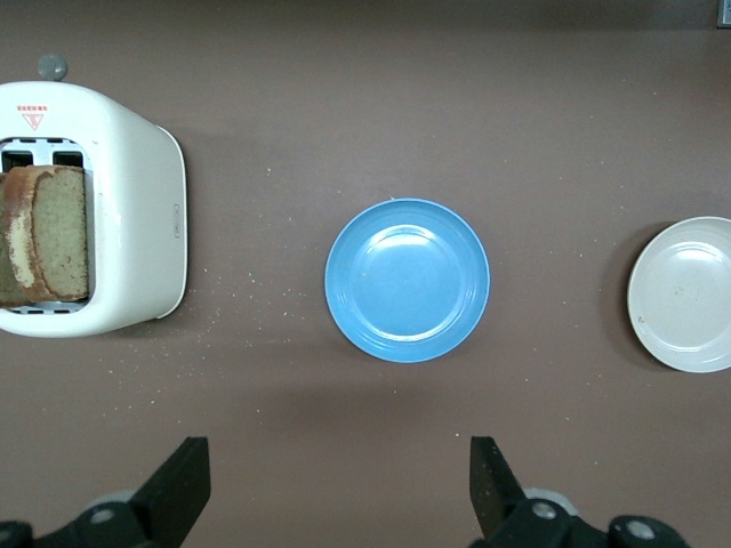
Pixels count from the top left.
Suppose a hand presses on the camera-view left side of the white toaster and shoves it sideways; will the white toaster go toward the gripper or away from the gripper?

toward the gripper

Should the operator aim the camera further right or left to frame the white toaster in the middle?

left

